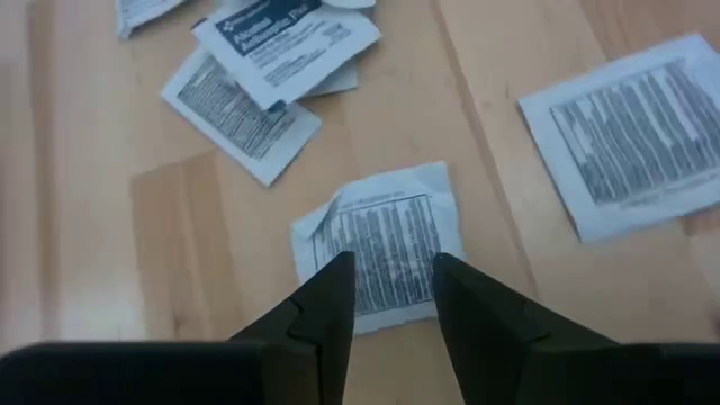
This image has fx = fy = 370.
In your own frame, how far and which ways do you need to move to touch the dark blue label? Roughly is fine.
Left 0.05 metres, up 0.07 metres, forward 0.05 metres
